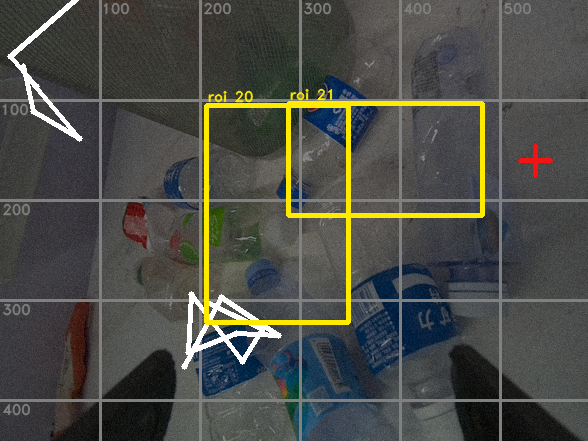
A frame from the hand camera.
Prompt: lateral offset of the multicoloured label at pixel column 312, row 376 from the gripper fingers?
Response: Maybe 0.3 cm right.

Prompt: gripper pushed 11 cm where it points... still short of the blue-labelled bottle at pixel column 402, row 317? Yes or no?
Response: No

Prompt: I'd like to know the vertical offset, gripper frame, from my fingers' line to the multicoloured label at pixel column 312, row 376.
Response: Approximately 9.0 cm down.

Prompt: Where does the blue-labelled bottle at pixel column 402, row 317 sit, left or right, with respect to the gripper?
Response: Right for the blue-labelled bottle at pixel column 402, row 317.

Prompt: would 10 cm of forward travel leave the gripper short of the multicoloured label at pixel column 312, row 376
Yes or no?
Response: No

